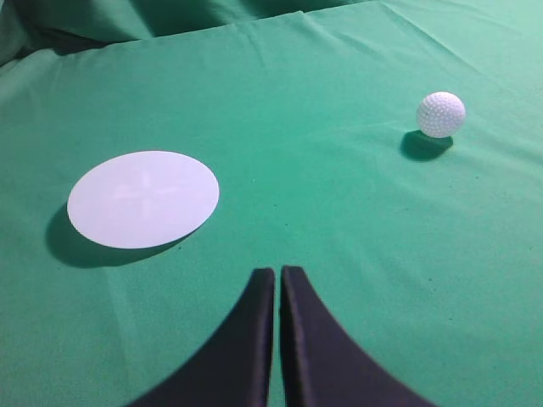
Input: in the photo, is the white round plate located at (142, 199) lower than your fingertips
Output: no
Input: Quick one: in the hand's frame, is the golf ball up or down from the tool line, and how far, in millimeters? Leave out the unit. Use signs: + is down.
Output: -5
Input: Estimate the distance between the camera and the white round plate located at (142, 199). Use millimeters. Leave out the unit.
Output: 340
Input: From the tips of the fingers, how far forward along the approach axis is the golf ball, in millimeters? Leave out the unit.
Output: 251
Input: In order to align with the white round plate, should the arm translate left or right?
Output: left
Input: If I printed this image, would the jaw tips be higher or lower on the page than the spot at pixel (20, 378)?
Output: higher
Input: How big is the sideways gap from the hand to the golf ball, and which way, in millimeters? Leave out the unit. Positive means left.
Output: -138
